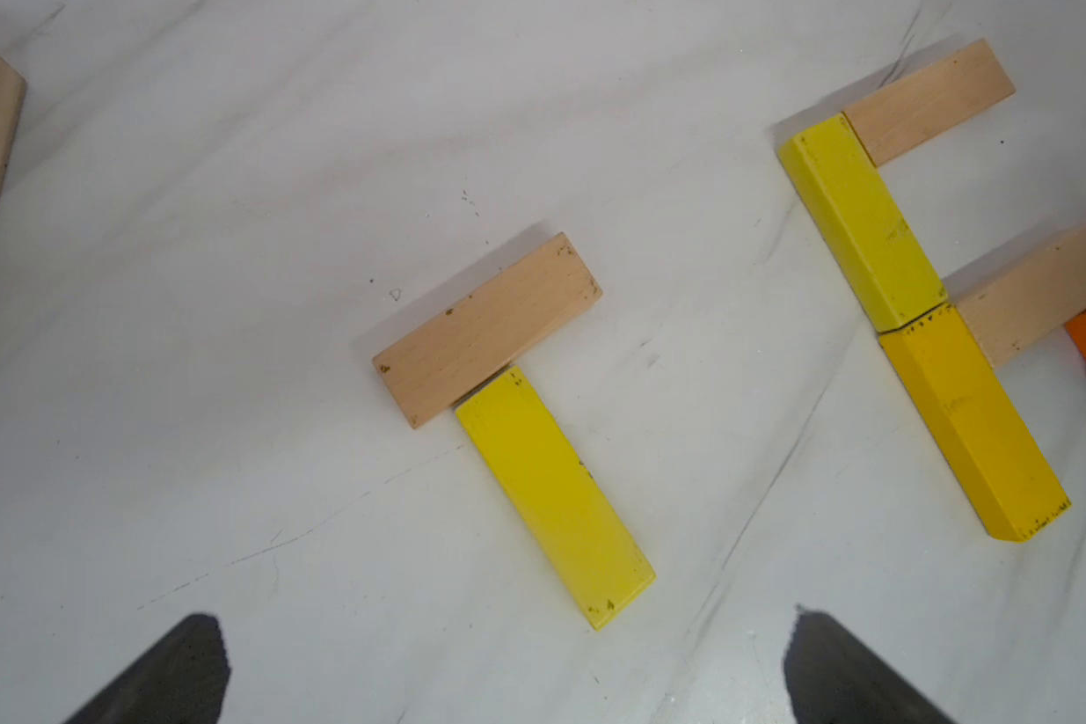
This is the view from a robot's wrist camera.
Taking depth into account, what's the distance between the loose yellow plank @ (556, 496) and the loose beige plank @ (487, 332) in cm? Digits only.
6

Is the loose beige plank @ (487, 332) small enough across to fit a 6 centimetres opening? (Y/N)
Y.

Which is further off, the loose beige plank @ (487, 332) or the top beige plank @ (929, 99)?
top beige plank

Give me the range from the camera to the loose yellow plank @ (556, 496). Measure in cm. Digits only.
22

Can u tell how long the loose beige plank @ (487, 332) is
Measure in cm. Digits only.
9

